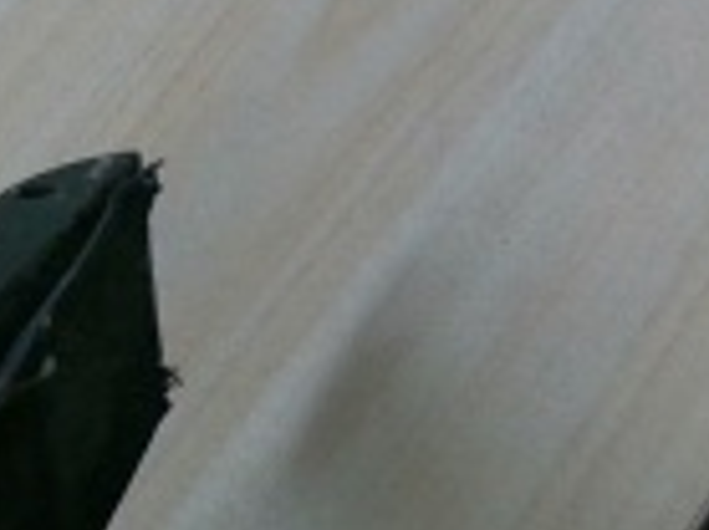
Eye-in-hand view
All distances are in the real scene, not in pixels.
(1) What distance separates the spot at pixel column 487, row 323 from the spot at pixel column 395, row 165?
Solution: 22 mm.
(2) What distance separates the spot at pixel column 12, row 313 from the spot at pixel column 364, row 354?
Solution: 52 mm.
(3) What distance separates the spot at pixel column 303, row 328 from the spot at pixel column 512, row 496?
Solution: 30 mm.
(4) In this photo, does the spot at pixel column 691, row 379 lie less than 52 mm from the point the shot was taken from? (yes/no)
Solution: No.
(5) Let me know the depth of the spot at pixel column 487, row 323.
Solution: 119 mm.
